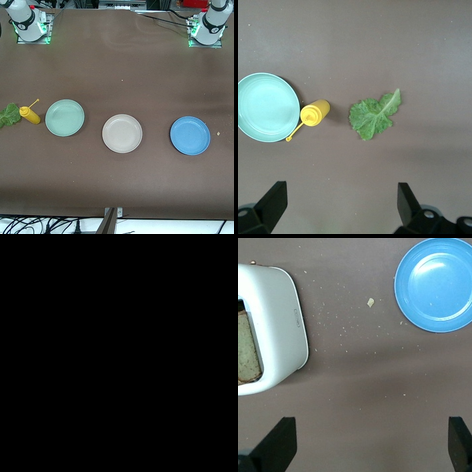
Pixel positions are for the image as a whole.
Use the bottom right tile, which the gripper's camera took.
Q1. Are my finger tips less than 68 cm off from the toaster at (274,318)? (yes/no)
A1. yes

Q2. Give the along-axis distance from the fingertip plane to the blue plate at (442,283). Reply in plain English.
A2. It's 40.0 cm.

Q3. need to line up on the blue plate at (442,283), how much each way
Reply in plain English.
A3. The offset is 12.2 cm right and 11.6 cm up.

